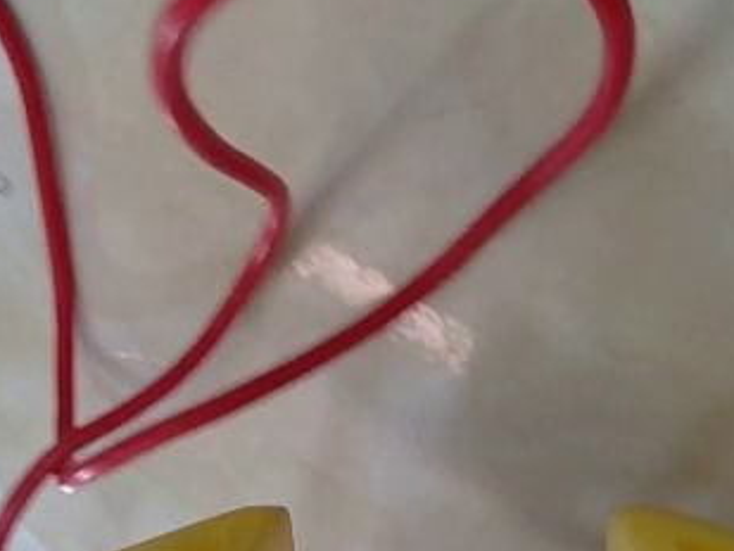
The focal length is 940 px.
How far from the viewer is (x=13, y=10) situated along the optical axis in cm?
12.8

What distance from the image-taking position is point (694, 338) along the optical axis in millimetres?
92

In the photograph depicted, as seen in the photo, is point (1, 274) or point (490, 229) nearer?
point (490, 229)

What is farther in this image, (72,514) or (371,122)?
(72,514)

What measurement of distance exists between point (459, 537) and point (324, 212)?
0.137 ft

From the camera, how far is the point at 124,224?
12.7 centimetres

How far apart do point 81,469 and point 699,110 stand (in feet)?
0.340

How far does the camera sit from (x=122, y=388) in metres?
0.136

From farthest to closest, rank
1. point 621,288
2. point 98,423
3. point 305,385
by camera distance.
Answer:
point 98,423, point 305,385, point 621,288

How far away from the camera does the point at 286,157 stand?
111 mm

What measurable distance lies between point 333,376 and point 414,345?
1.3cm

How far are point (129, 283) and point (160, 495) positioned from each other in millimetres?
31

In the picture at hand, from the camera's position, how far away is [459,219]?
102 mm

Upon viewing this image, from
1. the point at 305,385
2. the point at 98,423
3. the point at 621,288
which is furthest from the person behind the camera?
the point at 98,423

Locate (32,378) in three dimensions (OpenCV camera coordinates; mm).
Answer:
(-50, 15, 145)

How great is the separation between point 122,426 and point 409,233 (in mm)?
57

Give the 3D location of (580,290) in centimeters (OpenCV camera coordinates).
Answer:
(2.2, 0.2, 9.7)

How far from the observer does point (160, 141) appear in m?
0.121

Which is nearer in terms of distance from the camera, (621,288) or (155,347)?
(621,288)

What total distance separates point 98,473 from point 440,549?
0.183 ft

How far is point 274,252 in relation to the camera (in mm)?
116

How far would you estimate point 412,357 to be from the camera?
0.110 meters

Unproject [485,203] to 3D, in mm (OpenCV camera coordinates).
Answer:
(13, -8, 100)
